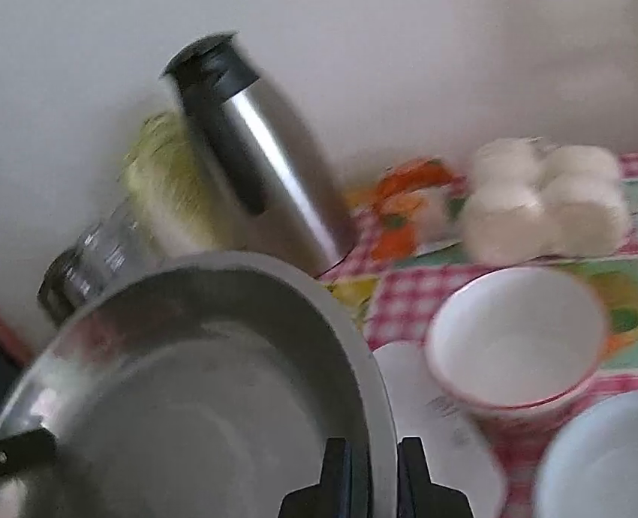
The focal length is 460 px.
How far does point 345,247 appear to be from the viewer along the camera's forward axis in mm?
486

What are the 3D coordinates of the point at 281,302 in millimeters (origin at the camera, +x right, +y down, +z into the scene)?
(-14, 16, 168)

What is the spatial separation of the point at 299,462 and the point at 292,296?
0.190ft

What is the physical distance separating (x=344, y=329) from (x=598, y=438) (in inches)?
5.90

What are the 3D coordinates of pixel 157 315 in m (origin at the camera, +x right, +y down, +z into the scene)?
(-0.076, 0.024, 0.206)

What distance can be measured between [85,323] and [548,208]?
12.15 inches

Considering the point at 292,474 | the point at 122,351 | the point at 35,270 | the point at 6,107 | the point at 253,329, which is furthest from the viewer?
the point at 35,270

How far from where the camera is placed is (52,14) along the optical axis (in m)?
0.530

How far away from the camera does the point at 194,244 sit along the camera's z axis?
20.94 inches

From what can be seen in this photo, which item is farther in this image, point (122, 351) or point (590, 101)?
point (590, 101)

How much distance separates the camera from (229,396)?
176mm

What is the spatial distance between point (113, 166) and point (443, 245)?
574 millimetres

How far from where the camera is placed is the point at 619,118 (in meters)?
0.420

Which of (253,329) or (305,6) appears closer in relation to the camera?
(253,329)

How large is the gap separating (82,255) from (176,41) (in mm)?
365

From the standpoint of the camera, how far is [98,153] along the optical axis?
0.701m

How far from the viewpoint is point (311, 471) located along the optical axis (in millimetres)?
142

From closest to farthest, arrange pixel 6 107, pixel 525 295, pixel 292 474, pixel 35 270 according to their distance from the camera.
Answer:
pixel 292 474 < pixel 525 295 < pixel 6 107 < pixel 35 270

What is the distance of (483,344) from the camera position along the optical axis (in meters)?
0.288

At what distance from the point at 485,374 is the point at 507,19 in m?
0.361

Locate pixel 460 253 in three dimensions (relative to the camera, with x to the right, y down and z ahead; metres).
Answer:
(0.126, -0.007, 0.401)

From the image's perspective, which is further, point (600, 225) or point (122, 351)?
point (600, 225)

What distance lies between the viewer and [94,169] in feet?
2.395
